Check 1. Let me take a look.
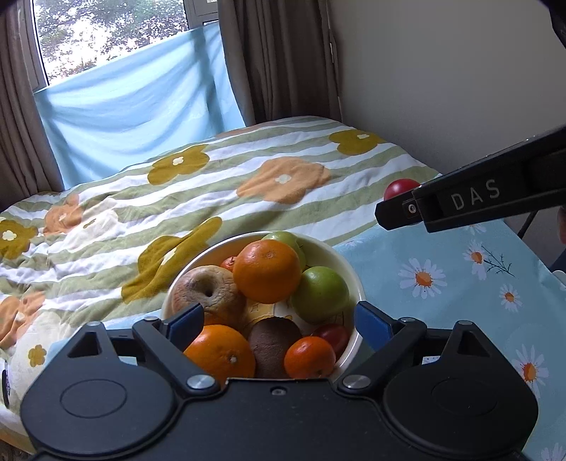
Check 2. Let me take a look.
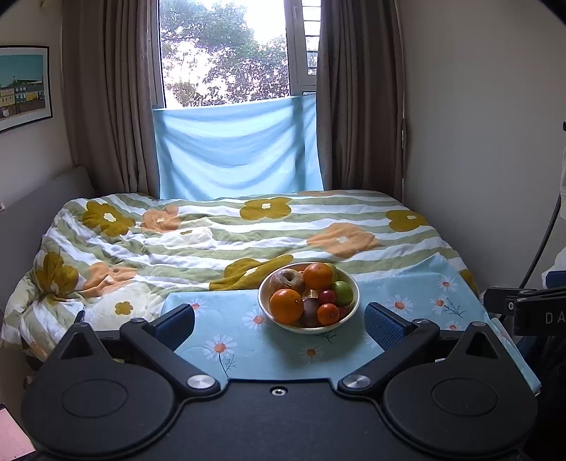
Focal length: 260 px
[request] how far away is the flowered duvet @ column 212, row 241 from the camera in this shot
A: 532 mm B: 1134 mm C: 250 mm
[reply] B
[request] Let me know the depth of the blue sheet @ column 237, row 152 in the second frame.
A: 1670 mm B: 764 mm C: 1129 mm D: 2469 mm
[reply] A
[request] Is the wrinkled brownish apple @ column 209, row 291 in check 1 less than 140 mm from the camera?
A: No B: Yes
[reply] A
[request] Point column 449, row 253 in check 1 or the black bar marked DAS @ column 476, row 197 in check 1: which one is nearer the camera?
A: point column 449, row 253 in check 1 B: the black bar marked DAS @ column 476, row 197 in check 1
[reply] B
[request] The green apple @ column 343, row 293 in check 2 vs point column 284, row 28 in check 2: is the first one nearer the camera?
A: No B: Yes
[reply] B
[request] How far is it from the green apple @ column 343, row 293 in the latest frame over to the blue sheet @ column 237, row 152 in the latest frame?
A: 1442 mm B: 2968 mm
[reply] A
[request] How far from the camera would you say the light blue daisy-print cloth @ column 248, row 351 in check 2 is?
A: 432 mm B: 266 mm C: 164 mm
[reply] A
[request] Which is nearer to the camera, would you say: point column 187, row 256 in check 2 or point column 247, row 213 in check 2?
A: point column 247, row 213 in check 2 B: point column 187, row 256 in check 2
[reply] B
